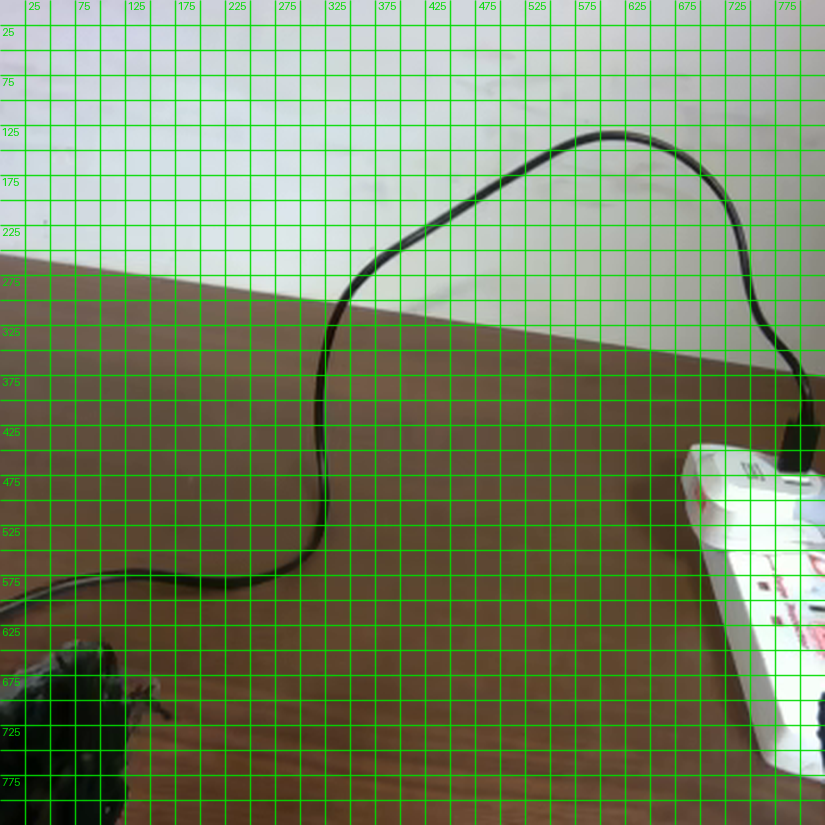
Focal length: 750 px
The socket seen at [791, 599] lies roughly 283 millimetres from the fingertips.
